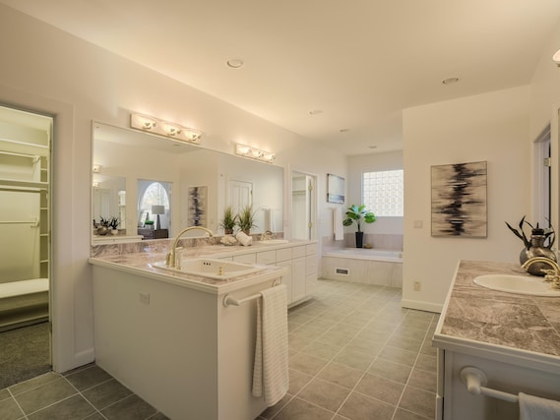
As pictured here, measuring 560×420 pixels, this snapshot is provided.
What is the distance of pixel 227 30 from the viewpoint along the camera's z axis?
7.12ft

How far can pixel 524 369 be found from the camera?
2.55 ft

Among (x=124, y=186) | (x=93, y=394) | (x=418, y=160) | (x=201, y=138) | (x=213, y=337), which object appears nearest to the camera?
(x=213, y=337)

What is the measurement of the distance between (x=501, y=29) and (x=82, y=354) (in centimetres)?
404

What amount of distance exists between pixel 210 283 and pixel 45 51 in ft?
6.80

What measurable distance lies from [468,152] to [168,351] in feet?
12.2

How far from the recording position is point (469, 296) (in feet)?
4.41

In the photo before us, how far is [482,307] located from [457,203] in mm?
2751

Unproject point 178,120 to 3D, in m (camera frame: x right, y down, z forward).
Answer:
(-1.05, -0.93, 2.98)

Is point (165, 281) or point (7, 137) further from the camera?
point (7, 137)

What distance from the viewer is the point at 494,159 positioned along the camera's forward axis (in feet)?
11.2

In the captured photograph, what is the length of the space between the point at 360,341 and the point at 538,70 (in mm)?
2981

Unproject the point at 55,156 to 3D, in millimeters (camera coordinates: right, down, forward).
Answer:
(-1668, -394, 2095)

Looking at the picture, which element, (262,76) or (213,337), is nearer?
(213,337)

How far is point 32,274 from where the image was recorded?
3.68 metres

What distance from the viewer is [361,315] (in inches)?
140

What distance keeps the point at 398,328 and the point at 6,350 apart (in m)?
3.66

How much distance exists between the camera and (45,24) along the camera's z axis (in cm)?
201

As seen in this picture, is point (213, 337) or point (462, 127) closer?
point (213, 337)

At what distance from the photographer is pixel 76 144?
7.25ft

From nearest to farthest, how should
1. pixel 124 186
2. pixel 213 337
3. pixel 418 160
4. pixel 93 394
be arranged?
pixel 213 337, pixel 93 394, pixel 124 186, pixel 418 160

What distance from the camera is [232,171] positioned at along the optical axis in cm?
369

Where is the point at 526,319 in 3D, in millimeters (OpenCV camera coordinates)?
(847, 377, 1046)
